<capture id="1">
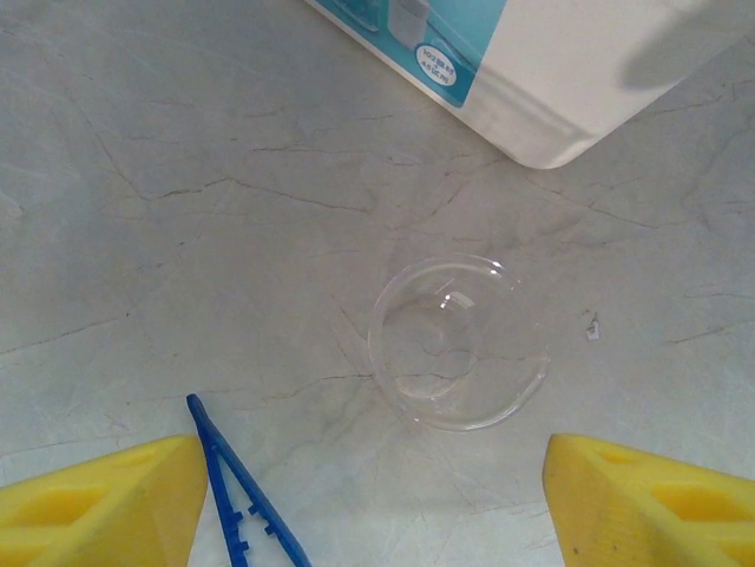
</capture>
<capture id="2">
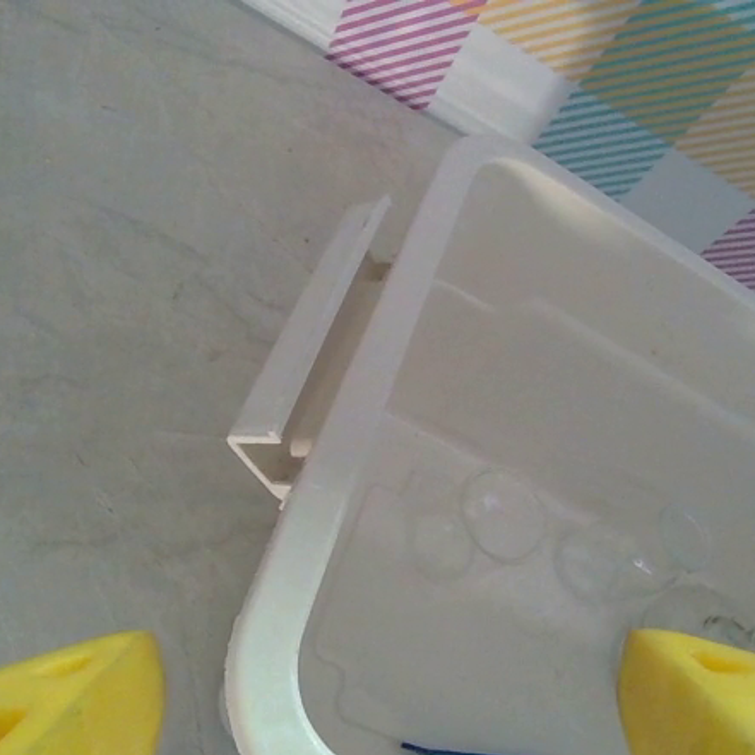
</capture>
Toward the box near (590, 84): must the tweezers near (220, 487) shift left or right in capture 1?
right
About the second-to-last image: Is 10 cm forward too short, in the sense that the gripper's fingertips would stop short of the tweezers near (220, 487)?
no
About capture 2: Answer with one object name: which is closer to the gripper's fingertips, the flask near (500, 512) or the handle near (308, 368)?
the handle
